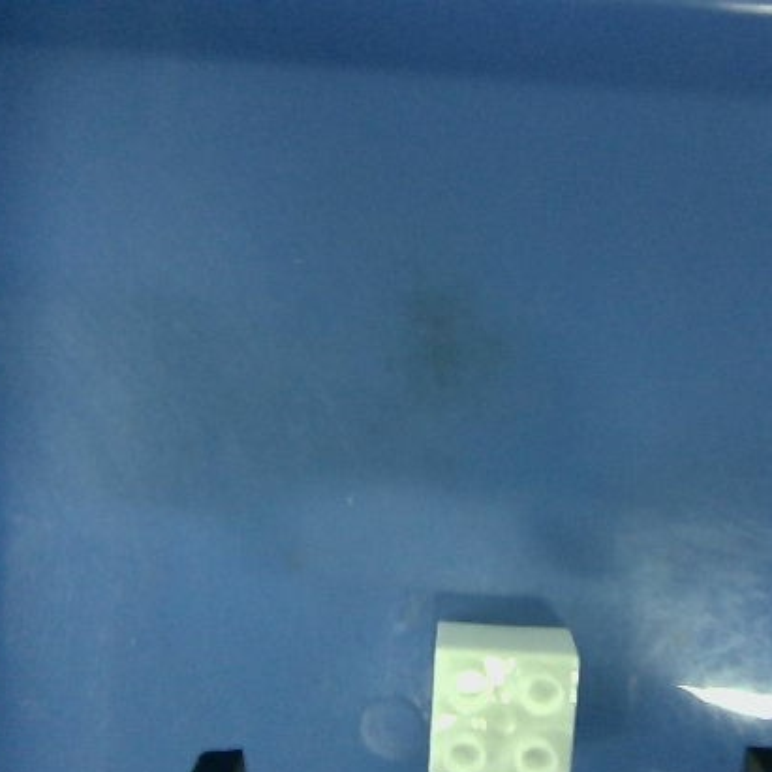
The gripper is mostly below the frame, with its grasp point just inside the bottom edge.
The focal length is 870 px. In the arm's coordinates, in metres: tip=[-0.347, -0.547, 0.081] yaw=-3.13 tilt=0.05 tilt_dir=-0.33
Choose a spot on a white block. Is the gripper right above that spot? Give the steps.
White block: at (504, 705)
Where the gripper would land: (494, 655)
Offset right in the picture ≈ 0.002 m
Offset up in the picture ≈ -0.012 m
Picture right, in the arm's axes = (cos(yaw), sin(yaw)) = (cos(-3.13), sin(-3.13)) = (-1.000, -0.012)
Picture up, in the arm's axes = (-sin(yaw), cos(yaw)) = (0.012, -1.000)
Move = offset right * picture right + offset up * picture up = 0.002 * (-1.000, -0.012) + (-0.012) * (0.012, -1.000) = (-0.002, 0.012) m
Target = tip + move = (-0.347, -0.547) + (-0.002, 0.012) = (-0.349, -0.535) m
Length of the move = sqrt((-0.002)^2 + 0.012^2) = 0.012 m
Lined up (within 0.02 m)? 0.012 < 0.02, so yes
